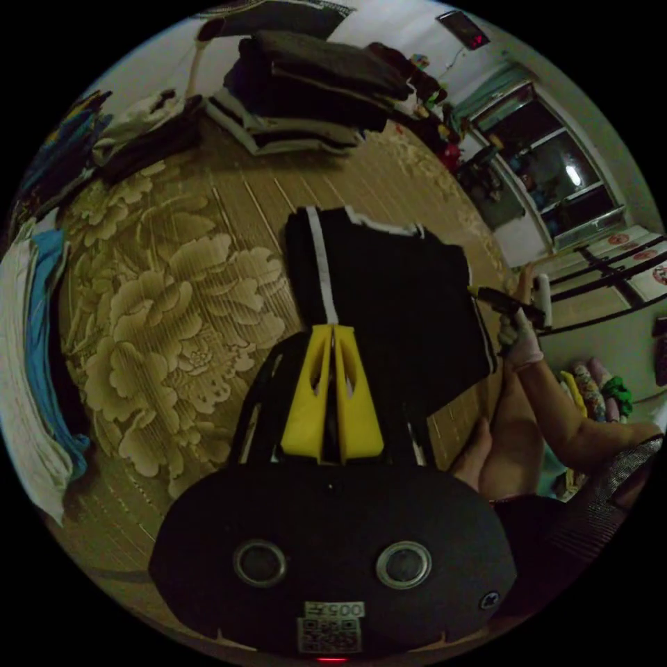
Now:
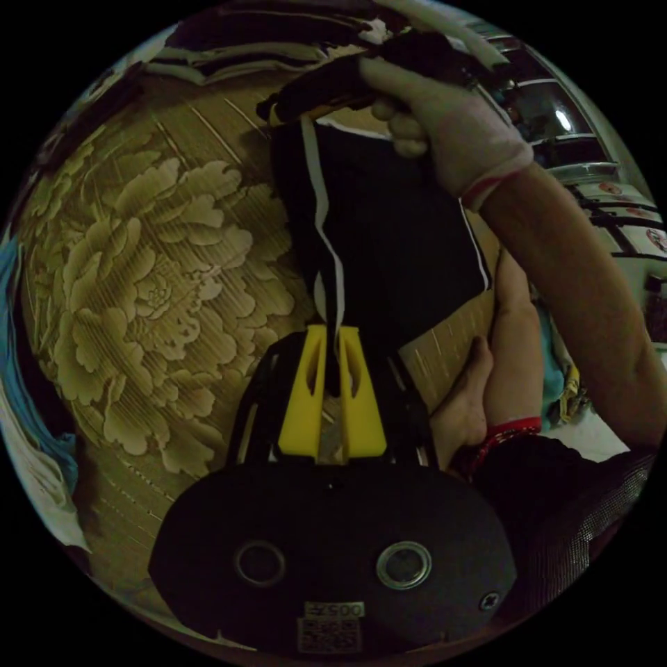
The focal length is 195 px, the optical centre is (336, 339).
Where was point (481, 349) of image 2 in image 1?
[482, 431]
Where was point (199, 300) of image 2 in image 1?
[234, 370]
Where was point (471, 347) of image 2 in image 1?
[472, 430]
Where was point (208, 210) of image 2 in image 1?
[251, 293]
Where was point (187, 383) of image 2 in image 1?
[209, 433]
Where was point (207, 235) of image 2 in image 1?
[247, 316]
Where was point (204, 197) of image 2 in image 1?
[249, 281]
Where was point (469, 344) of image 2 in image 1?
[470, 426]
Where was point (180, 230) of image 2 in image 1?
[225, 306]
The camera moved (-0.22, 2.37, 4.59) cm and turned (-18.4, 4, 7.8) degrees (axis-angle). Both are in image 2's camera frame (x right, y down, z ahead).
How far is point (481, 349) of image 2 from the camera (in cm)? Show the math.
Match in image 1: (482, 431)
Lens distortion: too large to triangulate
Depth ~ 40.1 cm
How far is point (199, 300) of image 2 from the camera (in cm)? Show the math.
Match in image 1: (234, 370)
Lens distortion: too large to triangulate
Depth ~ 16.0 cm
